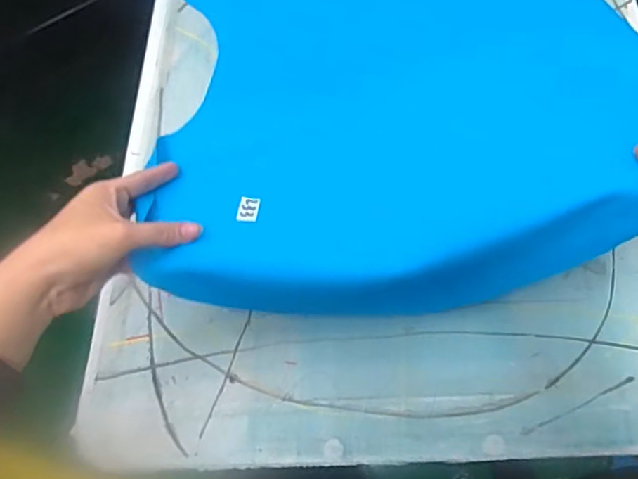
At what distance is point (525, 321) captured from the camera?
1.591ft

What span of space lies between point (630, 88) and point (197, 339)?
489mm

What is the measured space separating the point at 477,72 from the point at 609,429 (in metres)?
0.40

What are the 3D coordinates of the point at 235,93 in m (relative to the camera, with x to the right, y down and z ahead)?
(-0.097, -0.172, 0.623)

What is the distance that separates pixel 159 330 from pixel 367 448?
226mm

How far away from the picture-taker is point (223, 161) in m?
0.54

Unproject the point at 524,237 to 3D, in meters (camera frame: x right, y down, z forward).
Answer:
(0.184, -0.002, 0.452)

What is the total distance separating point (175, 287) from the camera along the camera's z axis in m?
0.44

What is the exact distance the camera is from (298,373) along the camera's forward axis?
50.2 centimetres

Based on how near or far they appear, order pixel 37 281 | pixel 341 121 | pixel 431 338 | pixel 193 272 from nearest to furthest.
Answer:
pixel 37 281, pixel 193 272, pixel 431 338, pixel 341 121

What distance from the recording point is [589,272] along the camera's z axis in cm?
48.9

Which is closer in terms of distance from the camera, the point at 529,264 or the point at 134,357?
the point at 529,264

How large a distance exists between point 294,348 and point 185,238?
154mm

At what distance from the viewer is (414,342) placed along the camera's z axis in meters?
0.49

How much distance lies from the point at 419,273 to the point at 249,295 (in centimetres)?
15.8

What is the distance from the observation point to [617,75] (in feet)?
1.63

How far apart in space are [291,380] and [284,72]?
36.2 cm

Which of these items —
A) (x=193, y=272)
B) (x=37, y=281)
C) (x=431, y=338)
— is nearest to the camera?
(x=37, y=281)

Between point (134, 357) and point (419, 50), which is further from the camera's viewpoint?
point (419, 50)

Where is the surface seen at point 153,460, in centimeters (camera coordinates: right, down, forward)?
(-14.1, 19.1, 49.6)

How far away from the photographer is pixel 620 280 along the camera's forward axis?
0.48m

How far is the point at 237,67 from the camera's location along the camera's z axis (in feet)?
2.10

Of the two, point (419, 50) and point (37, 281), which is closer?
point (37, 281)
